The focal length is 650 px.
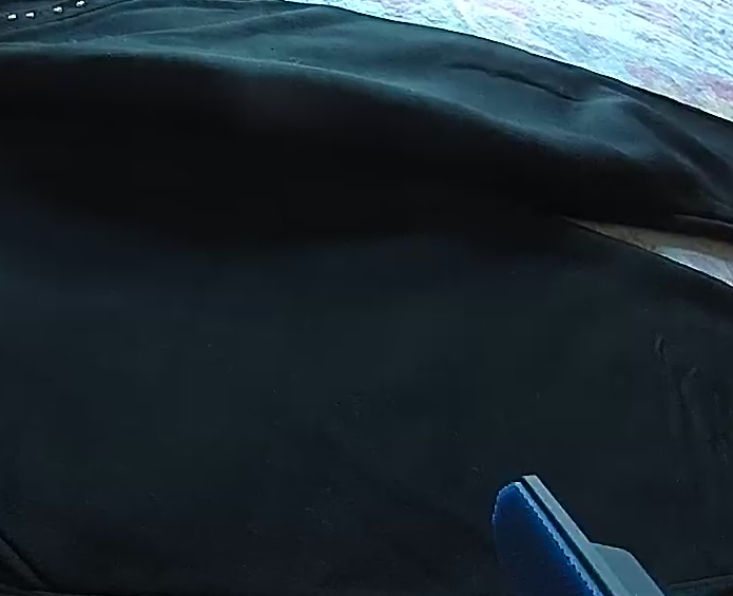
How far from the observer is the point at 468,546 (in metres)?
0.21

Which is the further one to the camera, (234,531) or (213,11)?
(213,11)

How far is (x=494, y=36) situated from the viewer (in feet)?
1.57

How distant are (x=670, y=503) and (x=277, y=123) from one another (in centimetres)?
24.7

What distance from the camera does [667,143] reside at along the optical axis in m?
0.42

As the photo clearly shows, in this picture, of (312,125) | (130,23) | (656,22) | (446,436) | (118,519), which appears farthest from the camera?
(656,22)

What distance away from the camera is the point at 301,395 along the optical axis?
23.2 centimetres

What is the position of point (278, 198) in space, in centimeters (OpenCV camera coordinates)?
(-3.9, -4.5, 28.9)

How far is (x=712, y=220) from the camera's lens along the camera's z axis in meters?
0.39

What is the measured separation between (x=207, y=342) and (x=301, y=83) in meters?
0.14

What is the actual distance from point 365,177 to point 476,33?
0.763 feet

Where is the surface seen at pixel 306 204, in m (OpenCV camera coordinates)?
(-0.027, -0.043, 0.291)

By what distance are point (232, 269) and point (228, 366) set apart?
0.152ft

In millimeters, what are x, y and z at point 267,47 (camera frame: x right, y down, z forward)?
(-56, -152, 370)

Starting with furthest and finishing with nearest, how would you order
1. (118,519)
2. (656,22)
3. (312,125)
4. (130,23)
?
(656,22) → (130,23) → (312,125) → (118,519)

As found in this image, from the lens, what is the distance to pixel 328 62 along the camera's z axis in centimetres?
37.1

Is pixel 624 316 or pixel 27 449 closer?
pixel 27 449

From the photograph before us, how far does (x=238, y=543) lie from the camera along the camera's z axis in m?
0.19

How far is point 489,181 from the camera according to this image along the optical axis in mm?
328

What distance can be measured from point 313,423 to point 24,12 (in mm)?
344

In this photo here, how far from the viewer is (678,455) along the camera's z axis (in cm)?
26.4

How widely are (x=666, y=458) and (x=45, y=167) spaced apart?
0.31 meters

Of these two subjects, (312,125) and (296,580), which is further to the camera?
(312,125)
